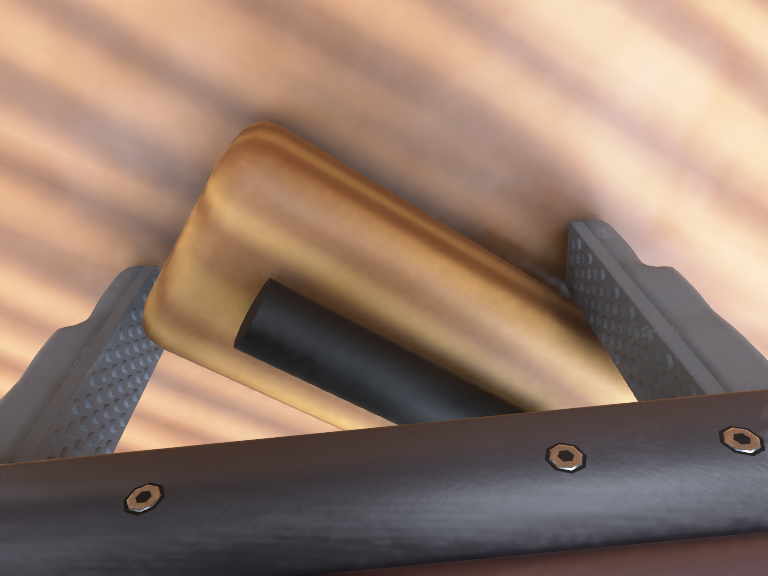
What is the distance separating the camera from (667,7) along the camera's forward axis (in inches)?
5.31

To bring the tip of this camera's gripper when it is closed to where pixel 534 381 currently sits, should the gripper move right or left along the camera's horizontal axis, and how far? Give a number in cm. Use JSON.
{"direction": "right", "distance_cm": 4.1}

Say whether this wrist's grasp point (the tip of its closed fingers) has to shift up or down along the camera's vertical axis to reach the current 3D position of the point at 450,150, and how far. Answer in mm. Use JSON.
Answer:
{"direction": "up", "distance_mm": 31}

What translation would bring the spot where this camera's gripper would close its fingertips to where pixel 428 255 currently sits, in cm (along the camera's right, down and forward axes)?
(1.5, -0.3, -3.6)

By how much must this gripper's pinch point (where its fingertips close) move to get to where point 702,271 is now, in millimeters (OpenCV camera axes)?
(96, -1, 5)

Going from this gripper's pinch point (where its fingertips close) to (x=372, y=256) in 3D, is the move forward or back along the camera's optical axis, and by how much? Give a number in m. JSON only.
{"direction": "back", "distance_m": 0.040}

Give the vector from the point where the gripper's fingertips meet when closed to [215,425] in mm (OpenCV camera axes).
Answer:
(-49, 48, 25)

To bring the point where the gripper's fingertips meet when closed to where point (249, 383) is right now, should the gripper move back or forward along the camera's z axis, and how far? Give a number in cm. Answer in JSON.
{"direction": "back", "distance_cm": 2.5}

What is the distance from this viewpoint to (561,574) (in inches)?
2.22

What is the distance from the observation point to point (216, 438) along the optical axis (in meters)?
0.191

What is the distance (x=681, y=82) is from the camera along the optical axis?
0.469 feet

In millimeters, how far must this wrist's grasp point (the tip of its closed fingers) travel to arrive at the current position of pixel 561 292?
57

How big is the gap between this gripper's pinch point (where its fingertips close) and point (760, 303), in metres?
0.117

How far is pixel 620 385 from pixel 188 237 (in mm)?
106

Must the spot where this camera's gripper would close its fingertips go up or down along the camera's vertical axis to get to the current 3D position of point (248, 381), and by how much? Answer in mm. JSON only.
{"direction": "down", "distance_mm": 26}

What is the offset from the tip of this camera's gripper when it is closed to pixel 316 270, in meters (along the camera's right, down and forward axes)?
(-0.009, 0.000, -0.039)

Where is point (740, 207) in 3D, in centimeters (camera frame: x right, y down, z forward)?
(9.6, -2.2, 15.9)

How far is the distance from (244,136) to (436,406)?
70 mm

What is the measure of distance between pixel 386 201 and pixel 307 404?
5.2 cm

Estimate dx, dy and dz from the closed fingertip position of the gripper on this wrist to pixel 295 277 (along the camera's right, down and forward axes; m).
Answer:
(-0.014, 0.001, -0.039)
